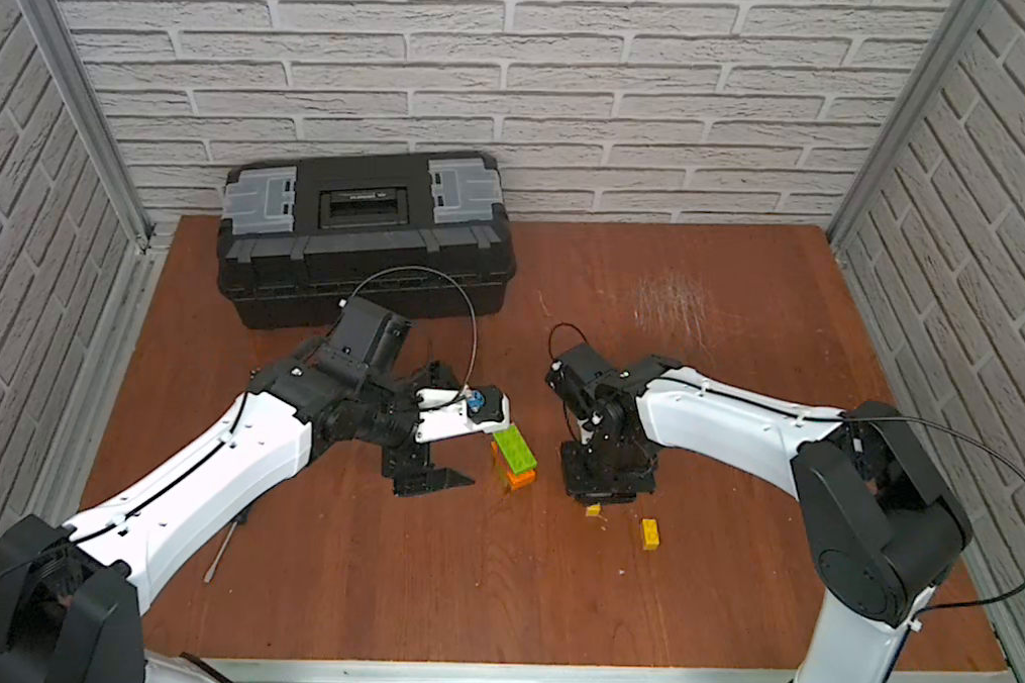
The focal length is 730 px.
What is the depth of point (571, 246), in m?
1.223
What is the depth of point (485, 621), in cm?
84.8
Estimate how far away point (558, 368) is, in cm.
80.1
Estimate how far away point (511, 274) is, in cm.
104.8
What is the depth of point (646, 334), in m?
1.104
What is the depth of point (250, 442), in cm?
53.9
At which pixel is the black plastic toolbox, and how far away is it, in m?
(396, 234), 0.983 m
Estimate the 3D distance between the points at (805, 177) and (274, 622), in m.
1.028
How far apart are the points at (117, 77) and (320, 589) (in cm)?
75.8
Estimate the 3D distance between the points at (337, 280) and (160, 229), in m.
0.434
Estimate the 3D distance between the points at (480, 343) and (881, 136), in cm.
68.2
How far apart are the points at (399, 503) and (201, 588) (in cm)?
25.2
